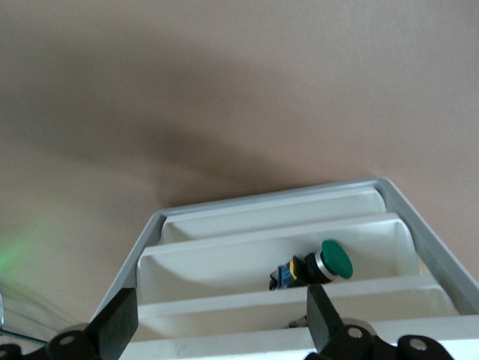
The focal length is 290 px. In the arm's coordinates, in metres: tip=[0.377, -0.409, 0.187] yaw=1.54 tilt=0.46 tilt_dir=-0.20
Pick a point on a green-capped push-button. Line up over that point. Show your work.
Green-capped push-button: pixel (328, 262)
Where the gripper would land: (246, 150)
Error right in the picture: about 0.081 m
Error up in the picture: about -0.055 m
Picture right, in the arm's axes = (cos(yaw), sin(yaw)) = (cos(1.54), sin(1.54)) = (0.031, 1.000)
Picture up, in the arm's axes = (-sin(yaw), cos(yaw)) = (-1.000, 0.031)
Move = error right * picture right + error up * picture up = 0.081 * (0.031, 1.000) + (-0.055) * (-1.000, 0.031) = (0.058, 0.079) m
New position = tip + move = (0.377, -0.409) + (0.058, 0.079) = (0.435, -0.330) m
Length of the move = sqrt(0.058^2 + 0.079^2) = 0.098 m
Lined up already (within 0.02 m)? 0.098 >= 0.02, so no
